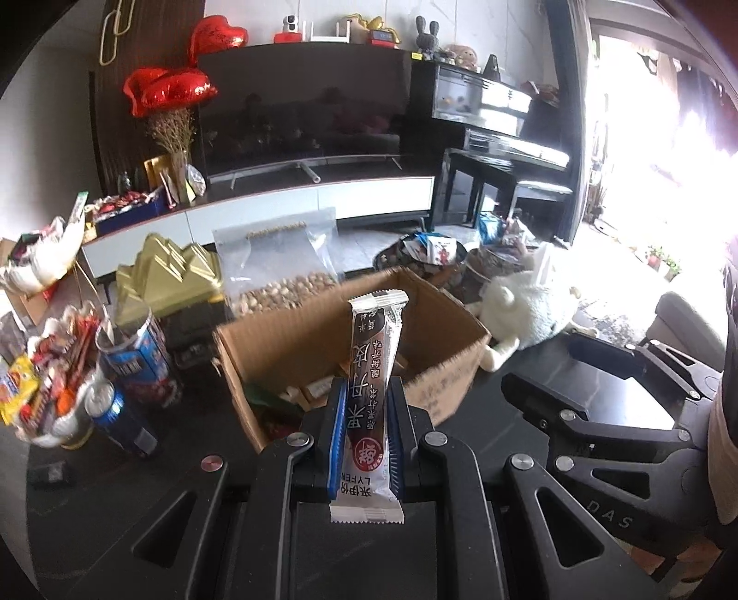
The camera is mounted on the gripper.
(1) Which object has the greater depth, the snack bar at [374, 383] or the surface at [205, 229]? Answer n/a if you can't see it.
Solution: the surface at [205, 229]
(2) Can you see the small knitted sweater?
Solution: nope
